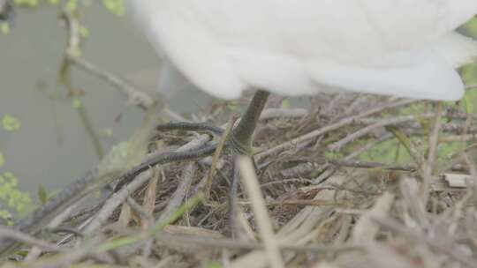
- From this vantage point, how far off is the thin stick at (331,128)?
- Around 1.5m
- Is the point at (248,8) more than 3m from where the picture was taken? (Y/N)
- N
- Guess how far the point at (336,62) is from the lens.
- Around 1.2m
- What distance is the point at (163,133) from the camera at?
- Around 1.5m
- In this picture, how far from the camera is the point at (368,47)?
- Around 1.2m
